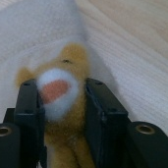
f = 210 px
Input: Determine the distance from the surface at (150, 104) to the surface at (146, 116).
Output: About 0.4in apart.
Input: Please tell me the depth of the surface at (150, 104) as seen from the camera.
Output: Looks like 6.6in.
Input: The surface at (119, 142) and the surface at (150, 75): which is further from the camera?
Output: The surface at (150, 75) is more distant.
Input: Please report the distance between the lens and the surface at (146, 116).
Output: I'd say 6.4in.
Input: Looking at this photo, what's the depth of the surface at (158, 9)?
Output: I'd estimate 7.5in.
